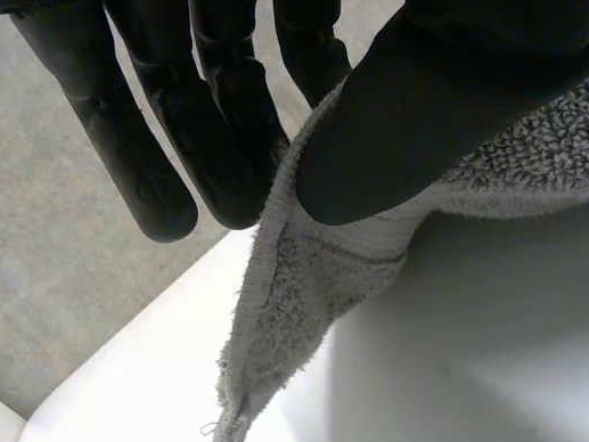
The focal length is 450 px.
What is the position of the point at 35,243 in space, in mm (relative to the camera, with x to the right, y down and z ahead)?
(-360, 31, 612)

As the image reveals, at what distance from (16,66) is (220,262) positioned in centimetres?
36.8

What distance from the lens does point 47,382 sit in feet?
2.10

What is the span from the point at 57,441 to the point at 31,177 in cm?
34.1

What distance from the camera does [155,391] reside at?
0.41 m

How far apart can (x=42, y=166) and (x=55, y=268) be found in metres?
0.14

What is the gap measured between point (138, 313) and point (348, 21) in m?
0.56

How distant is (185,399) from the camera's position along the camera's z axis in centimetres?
35.7

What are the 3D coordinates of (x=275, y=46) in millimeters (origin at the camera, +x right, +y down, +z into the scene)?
(-29, -265, 684)

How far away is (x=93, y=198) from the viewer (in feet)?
2.06

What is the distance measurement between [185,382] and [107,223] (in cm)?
34.0

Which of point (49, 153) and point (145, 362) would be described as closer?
point (145, 362)

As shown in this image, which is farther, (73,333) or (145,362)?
(73,333)

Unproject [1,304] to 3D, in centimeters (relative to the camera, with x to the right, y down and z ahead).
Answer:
(-40.7, 11.7, 60.8)

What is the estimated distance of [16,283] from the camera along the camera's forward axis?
61.0cm

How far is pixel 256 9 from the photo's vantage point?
2.198 ft

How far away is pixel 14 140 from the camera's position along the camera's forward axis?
0.59 metres

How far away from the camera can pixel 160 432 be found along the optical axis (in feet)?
1.12

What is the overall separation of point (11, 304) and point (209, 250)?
28.4 cm

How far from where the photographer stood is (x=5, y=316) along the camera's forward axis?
2.005 feet
